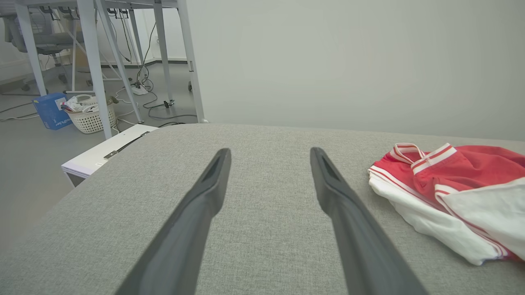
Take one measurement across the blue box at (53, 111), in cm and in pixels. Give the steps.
Real size: about 21.2 cm
Endpoints: (48, 94), (59, 128)
Size in pixels = sqrt((59 - 48)^2 + (128 - 94)^2) = 36 px
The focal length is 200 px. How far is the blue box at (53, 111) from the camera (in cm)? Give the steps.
Distance = focal length * real size / size in pixels = 200 * 21.2 / 36 = 117.8 cm
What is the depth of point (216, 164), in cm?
9.2
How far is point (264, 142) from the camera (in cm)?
38.9
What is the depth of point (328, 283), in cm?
18.1
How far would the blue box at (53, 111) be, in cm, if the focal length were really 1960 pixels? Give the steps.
Distance = focal length * real size / size in pixels = 1960 * 21.2 / 36 = 1154.2 cm
